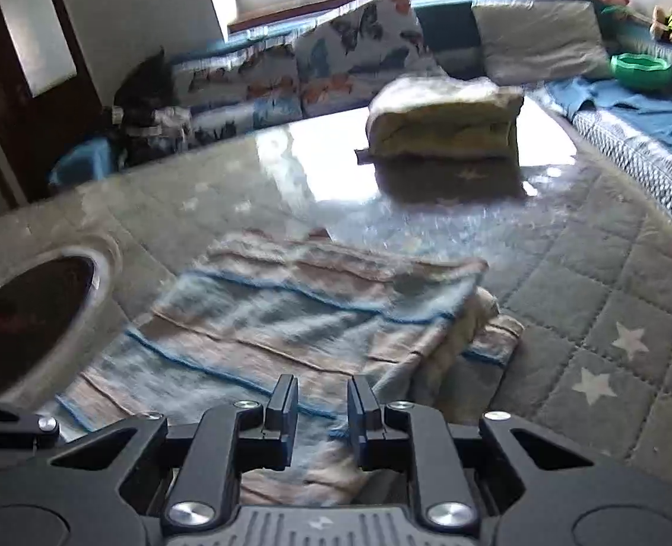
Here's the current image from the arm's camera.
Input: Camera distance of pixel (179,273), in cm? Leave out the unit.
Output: 34.7
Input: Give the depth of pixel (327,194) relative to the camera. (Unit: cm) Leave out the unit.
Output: 39.4
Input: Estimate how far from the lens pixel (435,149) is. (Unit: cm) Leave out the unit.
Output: 40.0
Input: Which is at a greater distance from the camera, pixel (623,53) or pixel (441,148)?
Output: pixel (623,53)
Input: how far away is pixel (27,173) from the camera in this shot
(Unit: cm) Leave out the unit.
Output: 238.3
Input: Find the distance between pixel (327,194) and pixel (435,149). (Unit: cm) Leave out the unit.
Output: 11.3
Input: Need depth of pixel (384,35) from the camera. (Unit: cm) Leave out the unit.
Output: 168.2
